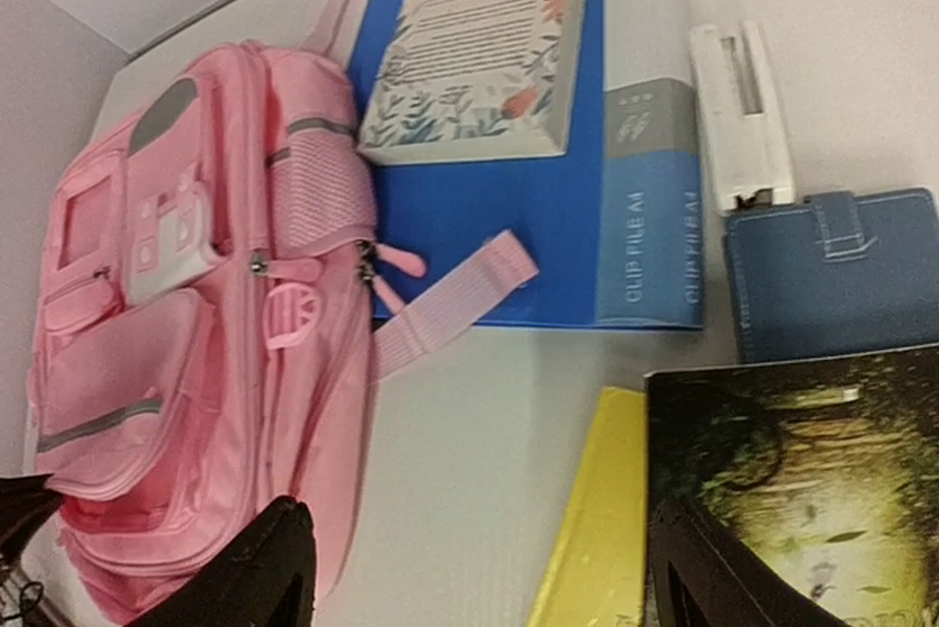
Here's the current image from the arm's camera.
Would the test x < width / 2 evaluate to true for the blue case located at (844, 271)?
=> no
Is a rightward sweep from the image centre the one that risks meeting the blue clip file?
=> yes
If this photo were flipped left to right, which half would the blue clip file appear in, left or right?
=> left
